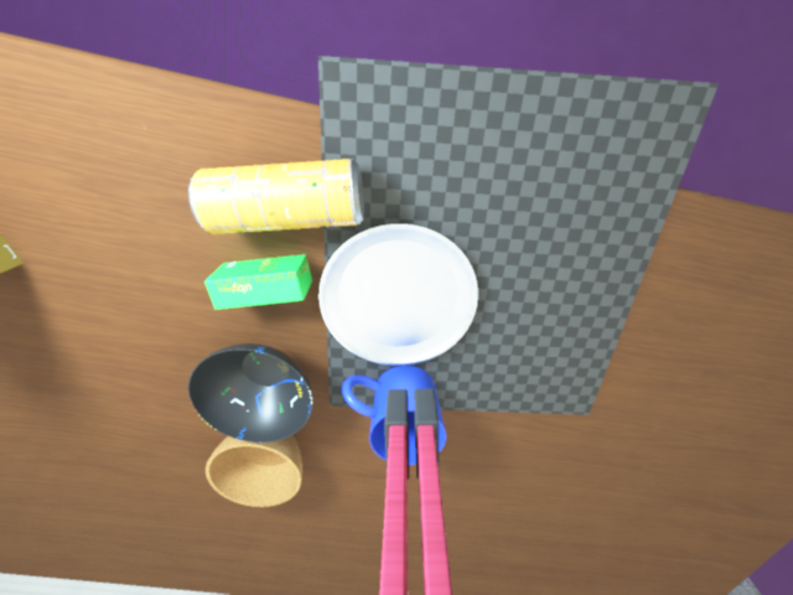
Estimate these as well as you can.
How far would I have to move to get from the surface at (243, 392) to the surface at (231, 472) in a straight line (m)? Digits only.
0.130
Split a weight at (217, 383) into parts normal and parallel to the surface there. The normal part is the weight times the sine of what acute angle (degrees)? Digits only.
39
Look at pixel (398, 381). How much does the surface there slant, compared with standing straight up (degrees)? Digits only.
3
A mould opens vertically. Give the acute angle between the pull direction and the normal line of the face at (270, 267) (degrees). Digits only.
90
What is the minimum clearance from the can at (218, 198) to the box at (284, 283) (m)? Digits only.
0.035
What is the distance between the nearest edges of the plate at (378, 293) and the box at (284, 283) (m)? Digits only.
0.010
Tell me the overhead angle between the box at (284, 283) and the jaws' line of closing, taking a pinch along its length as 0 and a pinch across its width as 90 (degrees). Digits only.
4
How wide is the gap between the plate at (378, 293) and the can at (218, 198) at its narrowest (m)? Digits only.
0.015
